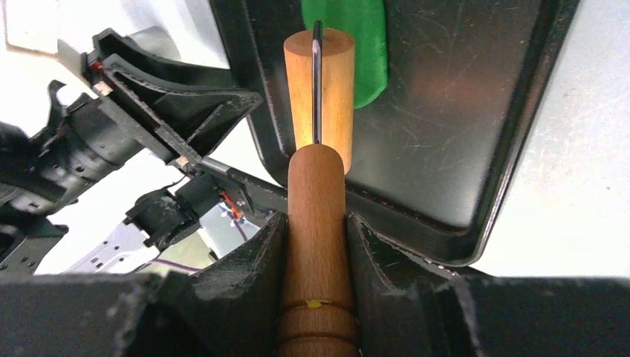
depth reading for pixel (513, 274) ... 265 mm
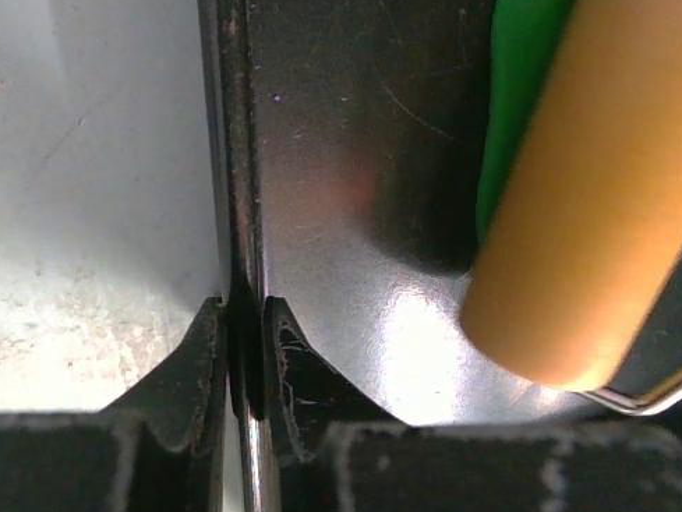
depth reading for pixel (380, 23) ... 132 mm
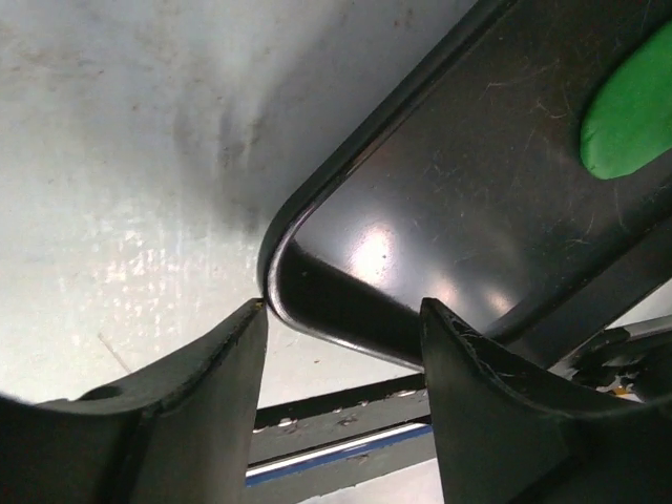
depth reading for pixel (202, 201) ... 139 mm
